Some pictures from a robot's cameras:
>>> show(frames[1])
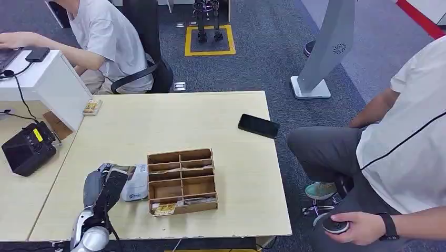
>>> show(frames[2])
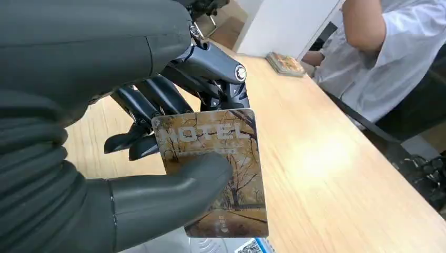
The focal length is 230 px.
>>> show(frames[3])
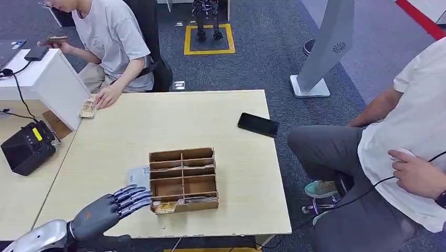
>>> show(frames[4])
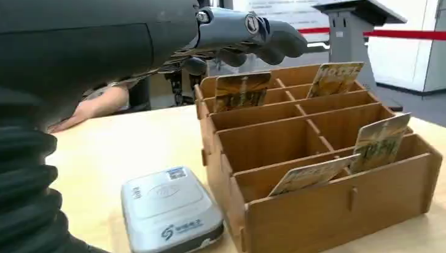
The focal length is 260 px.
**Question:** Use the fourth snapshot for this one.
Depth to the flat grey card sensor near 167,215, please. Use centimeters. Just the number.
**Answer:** 25.1

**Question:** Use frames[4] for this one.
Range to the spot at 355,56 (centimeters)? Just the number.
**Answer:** 131.1

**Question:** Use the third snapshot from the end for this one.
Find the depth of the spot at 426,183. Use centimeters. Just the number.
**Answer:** 157.8

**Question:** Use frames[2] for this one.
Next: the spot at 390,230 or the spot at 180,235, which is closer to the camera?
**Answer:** spot at 180,235

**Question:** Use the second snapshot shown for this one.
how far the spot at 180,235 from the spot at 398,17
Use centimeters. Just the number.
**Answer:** 71.8

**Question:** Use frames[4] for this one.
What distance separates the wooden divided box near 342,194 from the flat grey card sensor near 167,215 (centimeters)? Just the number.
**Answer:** 15.9

